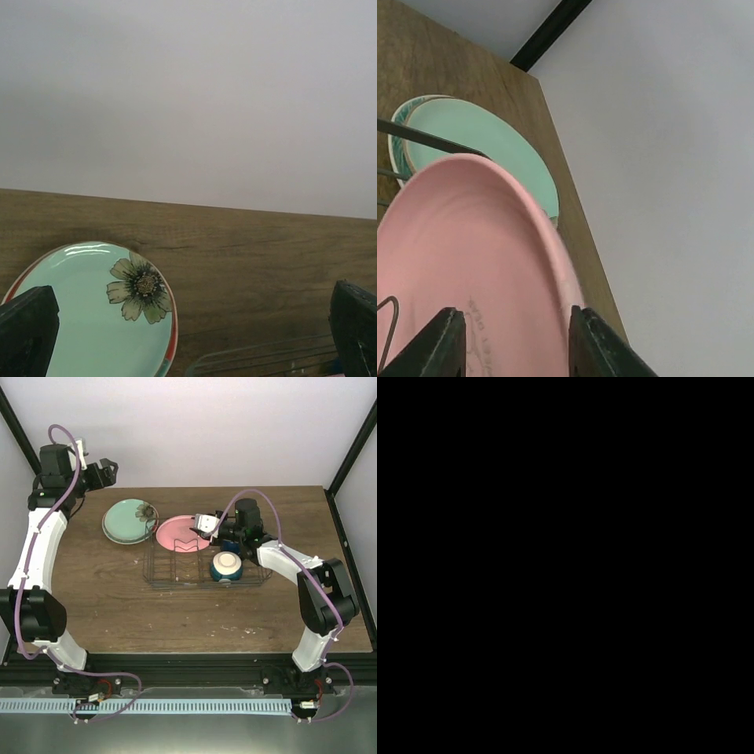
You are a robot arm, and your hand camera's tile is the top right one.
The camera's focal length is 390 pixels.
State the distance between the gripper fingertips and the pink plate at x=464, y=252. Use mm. 100
